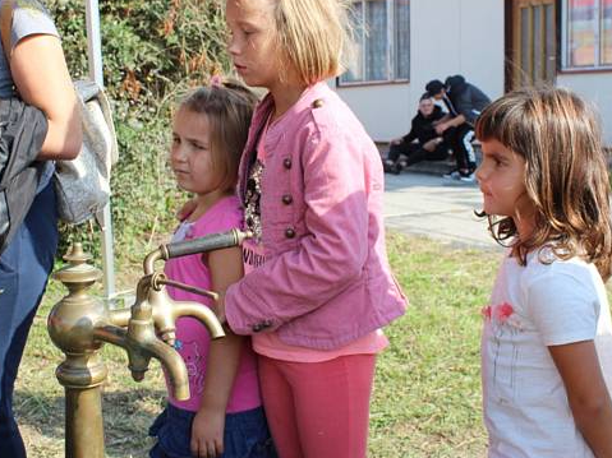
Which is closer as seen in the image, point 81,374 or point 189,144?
point 81,374

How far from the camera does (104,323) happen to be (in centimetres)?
142

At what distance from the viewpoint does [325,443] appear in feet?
6.90

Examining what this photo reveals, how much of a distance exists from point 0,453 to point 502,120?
4.32 feet

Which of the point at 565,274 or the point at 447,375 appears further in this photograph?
the point at 447,375

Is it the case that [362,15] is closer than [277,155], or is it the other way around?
[277,155]

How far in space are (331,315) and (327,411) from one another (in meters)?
0.22

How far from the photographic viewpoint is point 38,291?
2125mm

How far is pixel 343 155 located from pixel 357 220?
0.47 feet

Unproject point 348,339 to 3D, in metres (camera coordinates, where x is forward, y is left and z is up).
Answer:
(2.08, -0.09, -0.25)

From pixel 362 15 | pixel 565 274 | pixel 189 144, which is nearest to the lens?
pixel 565 274

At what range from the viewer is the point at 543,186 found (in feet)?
6.40

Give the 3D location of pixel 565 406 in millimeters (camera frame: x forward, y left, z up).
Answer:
(1926, -524, -359)

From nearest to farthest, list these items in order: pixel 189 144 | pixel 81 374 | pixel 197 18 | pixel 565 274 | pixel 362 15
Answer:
pixel 81 374
pixel 565 274
pixel 189 144
pixel 197 18
pixel 362 15

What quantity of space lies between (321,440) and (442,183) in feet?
31.5

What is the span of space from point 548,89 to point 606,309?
1.58ft

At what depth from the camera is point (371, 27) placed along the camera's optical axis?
15436 mm

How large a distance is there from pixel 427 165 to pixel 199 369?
36.5ft

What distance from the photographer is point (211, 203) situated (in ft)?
7.40

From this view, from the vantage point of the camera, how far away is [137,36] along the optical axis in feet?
19.8

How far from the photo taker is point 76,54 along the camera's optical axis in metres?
5.79

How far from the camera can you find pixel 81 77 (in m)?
5.83

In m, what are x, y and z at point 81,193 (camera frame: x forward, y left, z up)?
(2.20, 0.53, 0.08)
